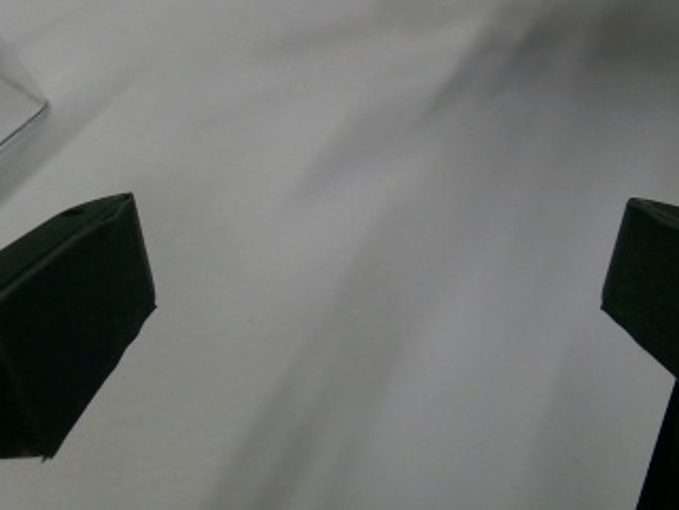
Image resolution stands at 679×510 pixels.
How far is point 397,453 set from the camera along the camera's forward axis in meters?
0.158

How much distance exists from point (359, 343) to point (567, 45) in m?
0.199

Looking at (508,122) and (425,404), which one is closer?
(425,404)

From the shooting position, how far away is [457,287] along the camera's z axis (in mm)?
183

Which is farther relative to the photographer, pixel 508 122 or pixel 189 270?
pixel 508 122

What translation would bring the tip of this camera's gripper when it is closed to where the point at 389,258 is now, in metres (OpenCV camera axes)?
(0.013, 0.006, 0.081)

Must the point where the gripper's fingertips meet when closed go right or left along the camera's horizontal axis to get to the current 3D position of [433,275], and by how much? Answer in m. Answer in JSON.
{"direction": "right", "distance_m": 0.030}

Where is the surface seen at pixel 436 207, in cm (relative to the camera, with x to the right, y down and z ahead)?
(4.2, -2.1, 19.9)

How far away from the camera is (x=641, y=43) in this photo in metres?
0.247

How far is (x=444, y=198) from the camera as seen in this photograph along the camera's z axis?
201mm

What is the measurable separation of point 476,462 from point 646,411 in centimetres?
6.7

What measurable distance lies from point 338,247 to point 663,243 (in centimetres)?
12.8

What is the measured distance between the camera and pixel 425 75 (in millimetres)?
232

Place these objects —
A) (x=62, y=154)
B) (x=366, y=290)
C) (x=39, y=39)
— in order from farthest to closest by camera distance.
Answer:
1. (x=39, y=39)
2. (x=62, y=154)
3. (x=366, y=290)

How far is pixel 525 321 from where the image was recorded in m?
0.178

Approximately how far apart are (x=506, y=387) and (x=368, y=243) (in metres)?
0.077

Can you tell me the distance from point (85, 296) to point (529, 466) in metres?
0.150

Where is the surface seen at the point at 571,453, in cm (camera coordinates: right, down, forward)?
(8.1, 7.0, 15.8)

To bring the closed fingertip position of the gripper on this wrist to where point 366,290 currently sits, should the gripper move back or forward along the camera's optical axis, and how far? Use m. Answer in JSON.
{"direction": "forward", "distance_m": 0.075}

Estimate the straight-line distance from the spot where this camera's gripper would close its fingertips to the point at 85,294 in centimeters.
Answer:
6.0

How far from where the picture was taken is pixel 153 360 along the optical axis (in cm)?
16.9

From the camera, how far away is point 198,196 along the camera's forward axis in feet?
0.653

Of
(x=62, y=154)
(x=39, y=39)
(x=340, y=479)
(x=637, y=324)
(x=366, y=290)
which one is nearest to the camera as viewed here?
(x=637, y=324)

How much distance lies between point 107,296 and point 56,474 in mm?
116

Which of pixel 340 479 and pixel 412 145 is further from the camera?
pixel 412 145

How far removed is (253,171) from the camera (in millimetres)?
205

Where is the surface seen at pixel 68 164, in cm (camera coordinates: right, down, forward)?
(-11.9, -4.0, 20.4)
